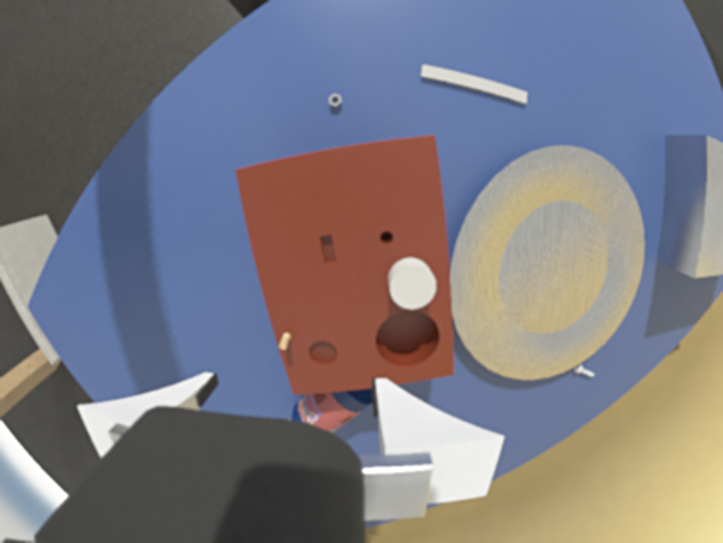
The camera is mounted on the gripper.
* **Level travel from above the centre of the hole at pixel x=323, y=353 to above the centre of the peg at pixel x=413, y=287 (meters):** 0.08 m
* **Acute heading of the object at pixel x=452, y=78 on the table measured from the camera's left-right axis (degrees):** 7 deg
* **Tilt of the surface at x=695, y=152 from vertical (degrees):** 0 deg
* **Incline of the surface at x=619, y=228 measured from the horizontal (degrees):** 14 deg
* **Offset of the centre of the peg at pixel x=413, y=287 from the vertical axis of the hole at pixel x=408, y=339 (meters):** 0.05 m
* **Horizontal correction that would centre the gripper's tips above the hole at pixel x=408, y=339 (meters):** 0.07 m
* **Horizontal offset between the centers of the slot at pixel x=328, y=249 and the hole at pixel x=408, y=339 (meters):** 0.09 m
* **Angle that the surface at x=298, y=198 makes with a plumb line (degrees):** 90 deg
